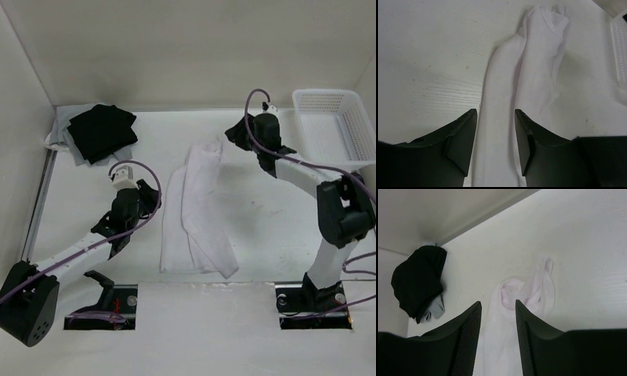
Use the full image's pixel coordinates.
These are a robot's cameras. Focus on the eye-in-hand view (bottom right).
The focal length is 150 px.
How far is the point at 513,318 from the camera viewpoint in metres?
0.297

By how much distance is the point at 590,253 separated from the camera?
22.4cm

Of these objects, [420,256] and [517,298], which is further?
[420,256]

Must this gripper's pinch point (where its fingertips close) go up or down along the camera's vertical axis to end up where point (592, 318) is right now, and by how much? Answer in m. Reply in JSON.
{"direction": "down", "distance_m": 0.029}

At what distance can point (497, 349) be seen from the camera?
12.34 inches

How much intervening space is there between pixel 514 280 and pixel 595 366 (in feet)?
0.913

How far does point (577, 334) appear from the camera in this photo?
33mm

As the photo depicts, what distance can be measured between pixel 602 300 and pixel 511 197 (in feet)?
0.909

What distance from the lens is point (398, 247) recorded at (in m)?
0.635

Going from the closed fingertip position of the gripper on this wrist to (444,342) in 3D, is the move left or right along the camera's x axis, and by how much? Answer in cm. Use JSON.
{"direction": "left", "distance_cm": 1.7}

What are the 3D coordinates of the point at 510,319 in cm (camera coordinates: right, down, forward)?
(1.4, 7.0, 30.1)

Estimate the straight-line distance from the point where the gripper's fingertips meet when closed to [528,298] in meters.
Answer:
0.142

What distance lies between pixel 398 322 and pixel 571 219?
2.540ft

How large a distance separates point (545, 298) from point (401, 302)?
1.661 ft

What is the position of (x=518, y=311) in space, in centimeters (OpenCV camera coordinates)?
(1.2, 2.0, 11.5)

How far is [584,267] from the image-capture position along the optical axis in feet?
0.743

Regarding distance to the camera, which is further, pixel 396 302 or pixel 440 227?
pixel 396 302

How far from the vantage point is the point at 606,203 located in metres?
0.218

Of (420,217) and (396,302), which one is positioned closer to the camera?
(420,217)

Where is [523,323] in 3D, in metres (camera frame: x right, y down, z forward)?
(0.012, 0.023, 0.090)

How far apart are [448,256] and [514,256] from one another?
26.3 centimetres

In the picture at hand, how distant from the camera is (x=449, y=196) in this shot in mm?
349

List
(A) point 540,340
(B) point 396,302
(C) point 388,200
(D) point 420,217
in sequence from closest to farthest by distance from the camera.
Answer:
(A) point 540,340 → (C) point 388,200 → (D) point 420,217 → (B) point 396,302

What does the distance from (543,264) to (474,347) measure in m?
0.201

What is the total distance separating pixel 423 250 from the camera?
0.523 meters

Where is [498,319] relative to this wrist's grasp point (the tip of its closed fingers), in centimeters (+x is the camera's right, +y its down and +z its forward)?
(-0.6, 5.6, 17.2)

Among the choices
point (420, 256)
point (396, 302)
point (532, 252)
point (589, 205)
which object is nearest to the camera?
point (589, 205)
